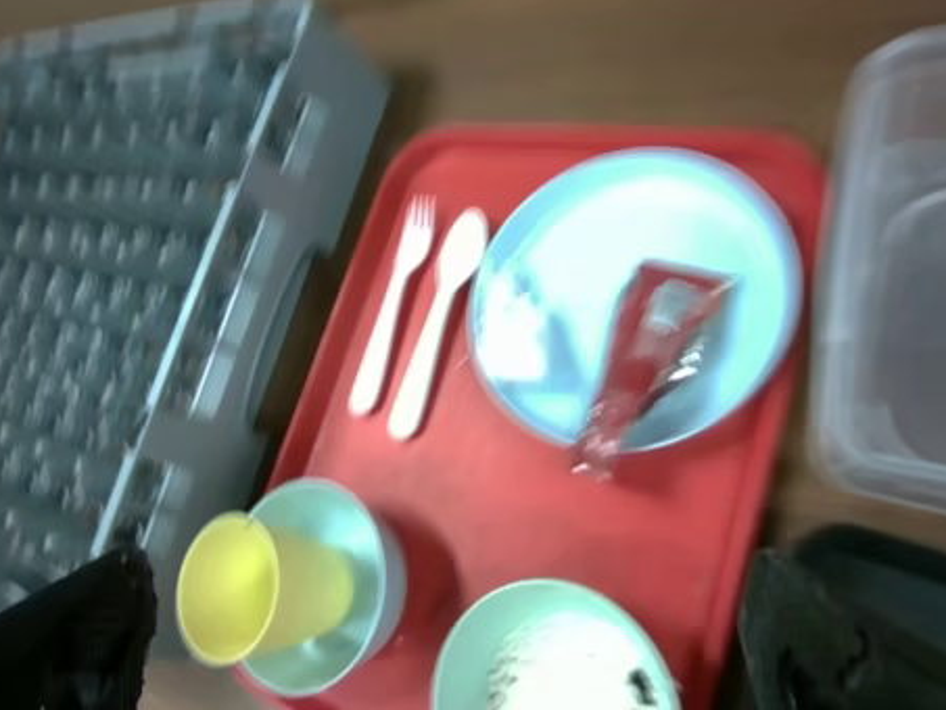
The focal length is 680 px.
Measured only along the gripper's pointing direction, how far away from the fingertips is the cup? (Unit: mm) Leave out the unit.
206
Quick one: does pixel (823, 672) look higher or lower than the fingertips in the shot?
lower
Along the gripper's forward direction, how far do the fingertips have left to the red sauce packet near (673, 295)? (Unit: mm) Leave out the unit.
287
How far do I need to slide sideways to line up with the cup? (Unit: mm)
111 to the left
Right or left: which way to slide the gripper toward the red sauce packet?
right
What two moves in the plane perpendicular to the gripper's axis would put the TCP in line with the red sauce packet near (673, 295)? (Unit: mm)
127 to the right, 69 down
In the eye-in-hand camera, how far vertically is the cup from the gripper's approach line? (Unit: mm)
229 down
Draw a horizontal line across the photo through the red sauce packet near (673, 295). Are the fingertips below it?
yes
